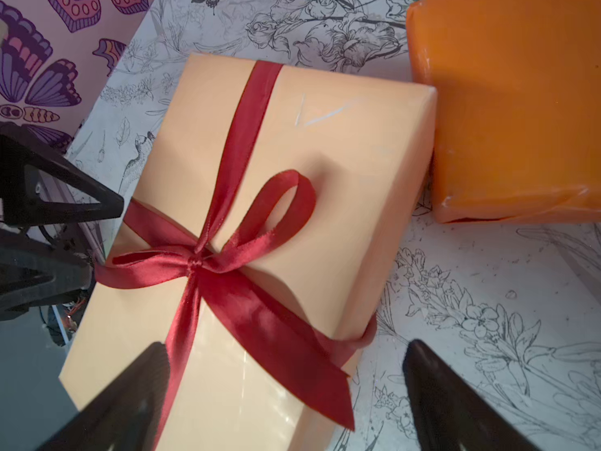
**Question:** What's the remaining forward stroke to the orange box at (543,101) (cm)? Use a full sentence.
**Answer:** The axial distance from the jaws to the orange box at (543,101) is 9.0 cm.

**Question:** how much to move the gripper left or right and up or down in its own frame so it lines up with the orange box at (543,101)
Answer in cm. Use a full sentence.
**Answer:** To center the orange box at (543,101) on the tool axis, the gripper moves 13.6 cm right and 6.7 cm up.

